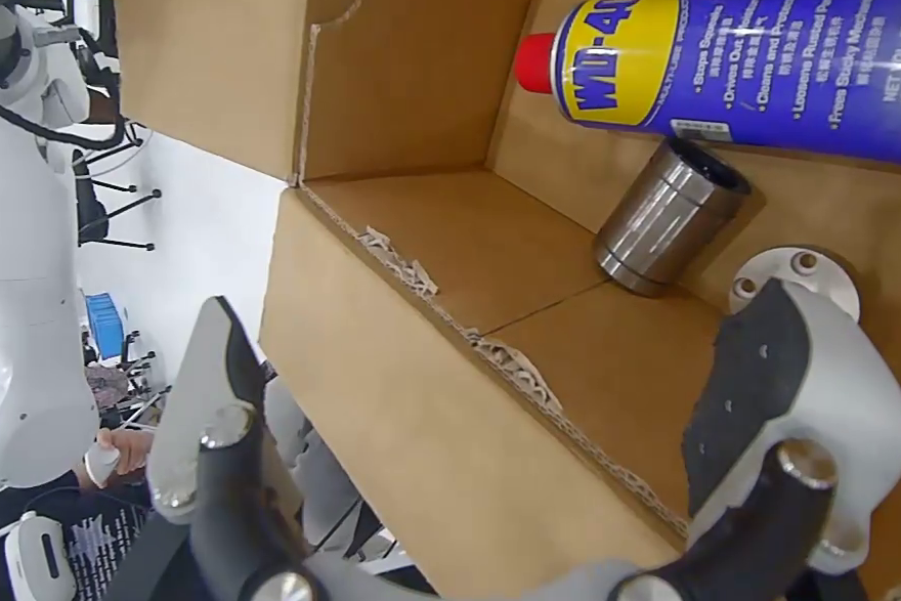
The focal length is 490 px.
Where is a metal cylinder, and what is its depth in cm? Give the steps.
Pixel: (670, 215)
Edge pixels: (628, 191), (704, 246)
Size in the image = sqrt((704 - 628)^2 + (246 - 191)^2) = 94 px
True size ≈ 4.8 cm
Distance from the camera = focal length * true size / size in the image = 490 * 4.8 / 94 = 25.0 cm
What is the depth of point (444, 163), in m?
0.342
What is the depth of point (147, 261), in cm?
316.3
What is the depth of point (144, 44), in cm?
26.4
